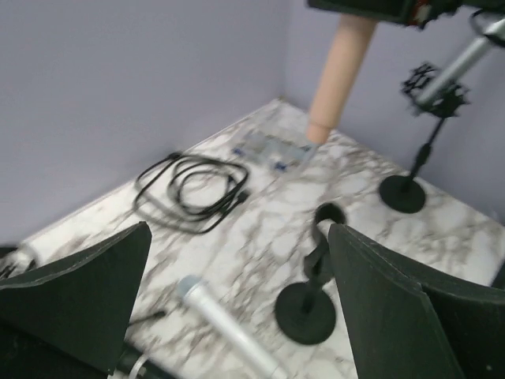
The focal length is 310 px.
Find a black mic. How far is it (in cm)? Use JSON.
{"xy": [134, 363], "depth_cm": 45.5}
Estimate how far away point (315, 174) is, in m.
0.771
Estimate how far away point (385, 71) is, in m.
0.734
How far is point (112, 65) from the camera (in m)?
0.574
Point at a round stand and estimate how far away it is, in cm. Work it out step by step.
Pixel: (309, 328)
Opposite edges: (276, 301), (334, 327)
Size in the image = sqrt((334 - 276)**2 + (327 - 301)**2) = 64 px
Actual size ~ 10.7 cm
Depth = focal length * actual size / size in the image = 310 * 10.7 / 64 = 51.8 cm
